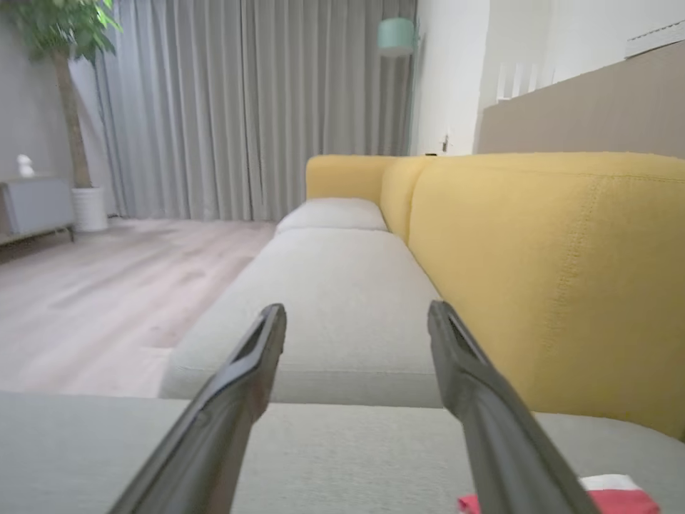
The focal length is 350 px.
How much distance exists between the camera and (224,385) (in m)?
0.078

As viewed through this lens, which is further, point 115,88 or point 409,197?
point 115,88

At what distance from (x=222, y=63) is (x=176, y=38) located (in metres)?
0.446

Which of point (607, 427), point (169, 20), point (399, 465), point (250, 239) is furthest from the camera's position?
point (169, 20)

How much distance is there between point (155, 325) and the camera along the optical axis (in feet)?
4.645

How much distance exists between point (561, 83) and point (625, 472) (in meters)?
1.065

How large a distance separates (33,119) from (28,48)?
1.680 ft

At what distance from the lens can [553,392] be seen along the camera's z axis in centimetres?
50.6

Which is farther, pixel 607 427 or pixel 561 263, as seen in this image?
pixel 561 263

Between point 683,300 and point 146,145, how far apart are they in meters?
4.102

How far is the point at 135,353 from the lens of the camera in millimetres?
1222

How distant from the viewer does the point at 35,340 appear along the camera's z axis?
1294mm

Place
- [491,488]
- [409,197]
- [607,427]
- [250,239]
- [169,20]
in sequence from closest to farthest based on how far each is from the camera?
[491,488], [607,427], [409,197], [250,239], [169,20]

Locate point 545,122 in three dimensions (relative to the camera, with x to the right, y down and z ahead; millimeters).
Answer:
(626, -414, 1098)

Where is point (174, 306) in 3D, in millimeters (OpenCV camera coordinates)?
(-759, 227, 1599)

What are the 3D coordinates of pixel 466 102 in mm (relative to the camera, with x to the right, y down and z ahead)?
(622, -773, 1816)

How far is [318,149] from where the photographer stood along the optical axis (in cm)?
359.3

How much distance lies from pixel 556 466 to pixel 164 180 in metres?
4.132

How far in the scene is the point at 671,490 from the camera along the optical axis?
30.1 centimetres

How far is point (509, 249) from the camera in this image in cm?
59.0

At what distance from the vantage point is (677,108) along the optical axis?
2.079ft

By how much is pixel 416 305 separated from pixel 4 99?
3.306 metres

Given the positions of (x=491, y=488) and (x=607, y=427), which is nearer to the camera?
(x=491, y=488)
